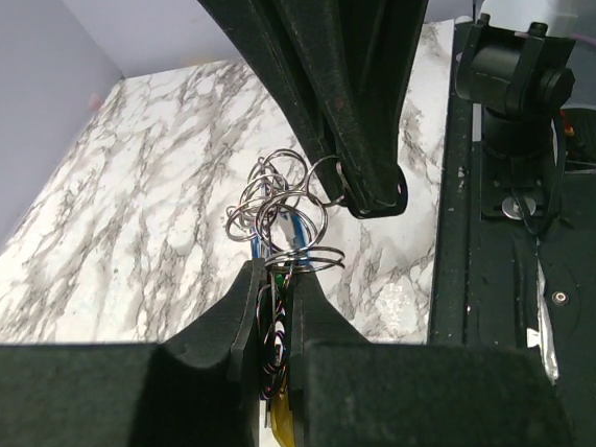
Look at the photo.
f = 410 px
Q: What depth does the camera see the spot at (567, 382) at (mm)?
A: That's 312 mm.
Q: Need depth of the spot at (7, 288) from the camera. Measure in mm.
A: The depth is 629 mm.
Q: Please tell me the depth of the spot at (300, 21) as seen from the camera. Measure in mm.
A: Looks like 107 mm.
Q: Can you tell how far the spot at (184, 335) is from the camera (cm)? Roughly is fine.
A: It's about 8 cm away.
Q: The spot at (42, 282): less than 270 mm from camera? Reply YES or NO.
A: NO
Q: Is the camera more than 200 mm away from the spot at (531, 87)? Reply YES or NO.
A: YES
